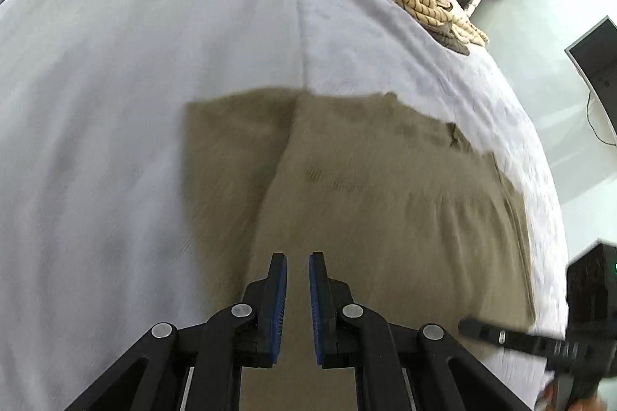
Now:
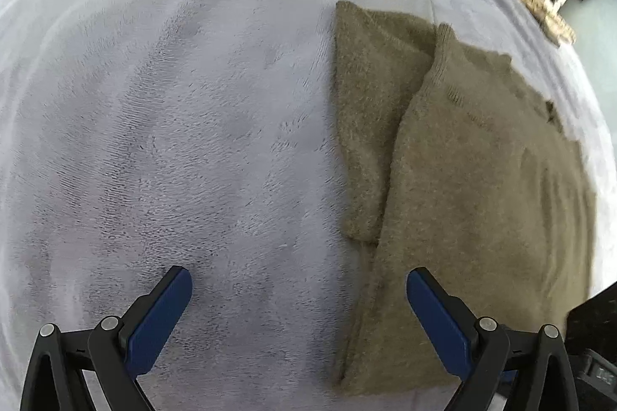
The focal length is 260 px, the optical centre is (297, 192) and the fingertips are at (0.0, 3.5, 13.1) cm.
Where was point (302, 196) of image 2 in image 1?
[172, 299]
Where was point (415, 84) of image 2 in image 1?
[268, 171]
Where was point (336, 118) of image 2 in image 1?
[188, 229]
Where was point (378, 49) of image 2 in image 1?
[228, 144]
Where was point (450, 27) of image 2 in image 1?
[313, 90]
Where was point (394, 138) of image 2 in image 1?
[249, 232]
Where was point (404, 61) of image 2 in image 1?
[256, 148]
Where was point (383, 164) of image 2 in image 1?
[239, 260]
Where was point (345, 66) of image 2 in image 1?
[191, 176]
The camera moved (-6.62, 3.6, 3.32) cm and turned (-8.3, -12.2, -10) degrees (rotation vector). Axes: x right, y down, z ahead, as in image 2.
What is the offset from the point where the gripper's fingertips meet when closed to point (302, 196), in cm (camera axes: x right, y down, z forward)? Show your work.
In image 1: (172, 299)
Lens distortion: too large to triangulate
Estimated depth: about 15.2 cm
Right of the camera = (x - centre x) * depth / focal length = (302 - 297) * 15.2 / 260 = 0.3 cm
Down from the camera = (y - centre y) * depth / focal length = (196 - 192) * 15.2 / 260 = 0.2 cm
From the fingertips = (right, down, depth) - fingertips = (0.3, 0.2, 15.2) - (0.0, 3.5, 13.1) = (0.3, -3.3, 2.1) cm
Between the fingers? no
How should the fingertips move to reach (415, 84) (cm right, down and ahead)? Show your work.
In image 1: (268, 171)
Lens distortion: too large to triangulate
Estimated depth: about 17.5 cm
Right of the camera: about 9.2 cm
Down from the camera: about -8.5 cm
From the fingertips = (right, down, depth) - fingertips = (9.2, -8.5, 17.5) - (0.0, 3.5, 13.1) = (9.2, -12.0, 4.4) cm
Between the fingers? no
